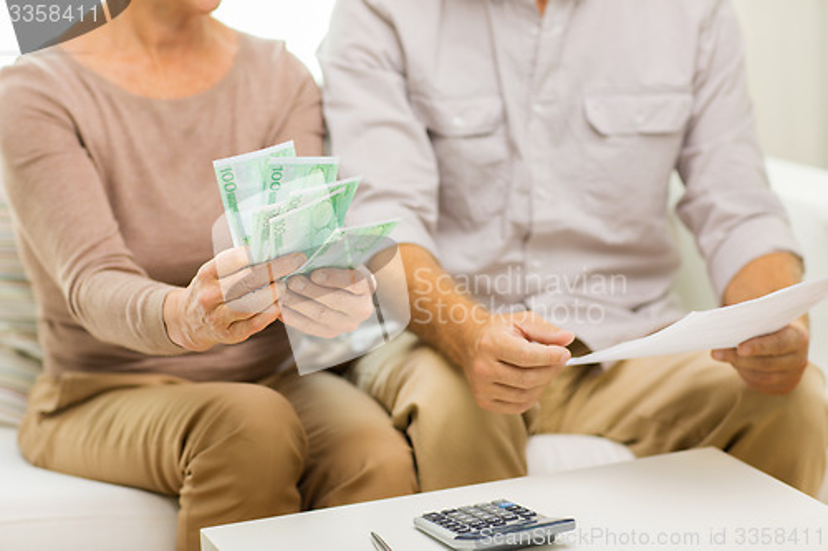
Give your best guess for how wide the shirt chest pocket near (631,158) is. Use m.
0.12 meters

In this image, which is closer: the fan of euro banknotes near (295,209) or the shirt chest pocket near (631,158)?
The fan of euro banknotes

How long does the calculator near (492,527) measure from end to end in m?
0.14 meters

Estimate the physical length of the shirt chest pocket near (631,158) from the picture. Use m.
0.19 meters

